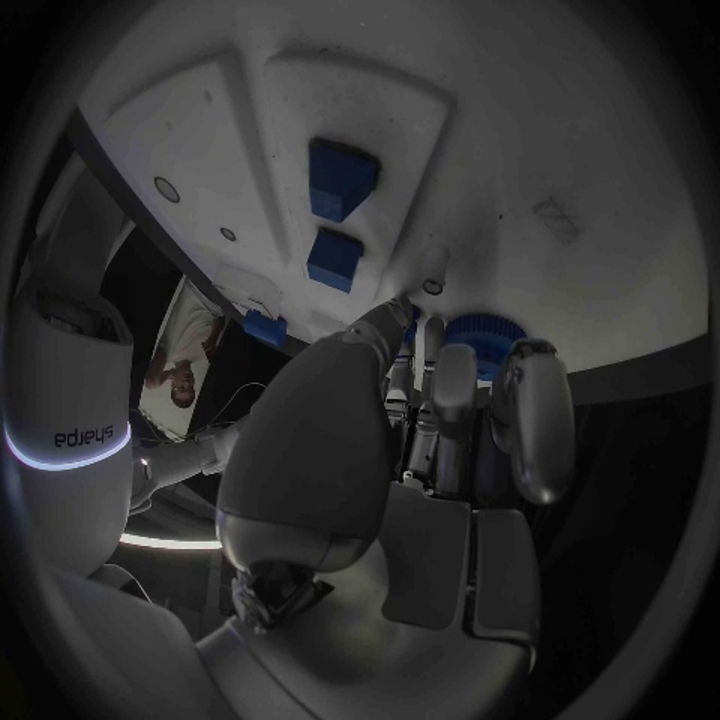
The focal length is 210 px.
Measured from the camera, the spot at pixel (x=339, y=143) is 0.048 m away.
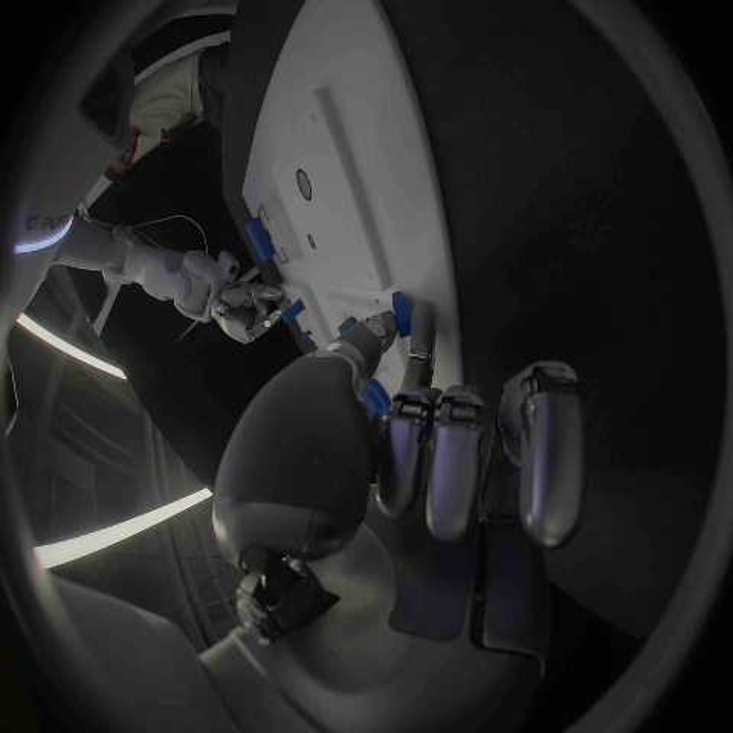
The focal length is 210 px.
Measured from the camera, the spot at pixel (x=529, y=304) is 0.080 m away.
